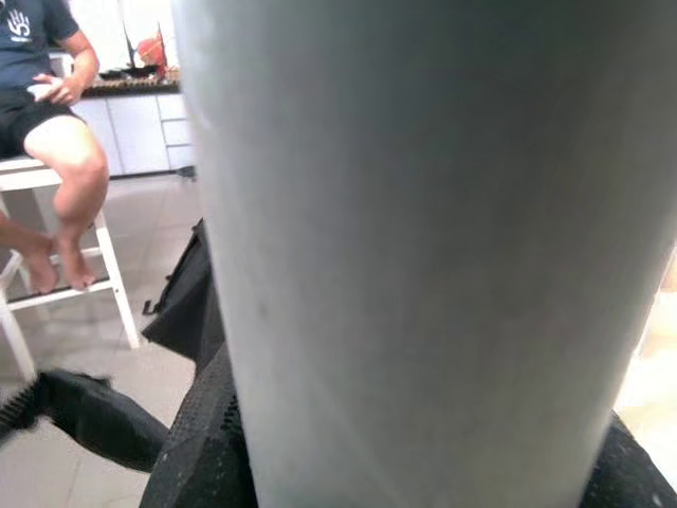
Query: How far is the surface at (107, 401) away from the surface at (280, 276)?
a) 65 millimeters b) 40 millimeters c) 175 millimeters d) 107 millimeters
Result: c
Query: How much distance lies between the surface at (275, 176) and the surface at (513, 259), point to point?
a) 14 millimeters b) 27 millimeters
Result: b
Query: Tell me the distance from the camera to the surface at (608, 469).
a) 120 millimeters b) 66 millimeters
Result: b
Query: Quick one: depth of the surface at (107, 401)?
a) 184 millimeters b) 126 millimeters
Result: a
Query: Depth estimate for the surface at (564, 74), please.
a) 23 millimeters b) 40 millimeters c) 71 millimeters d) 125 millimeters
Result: b
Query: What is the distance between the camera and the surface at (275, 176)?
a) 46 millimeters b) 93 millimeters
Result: a
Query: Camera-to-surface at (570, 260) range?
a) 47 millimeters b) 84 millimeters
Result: a
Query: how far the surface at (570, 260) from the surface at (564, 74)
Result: 20 millimeters
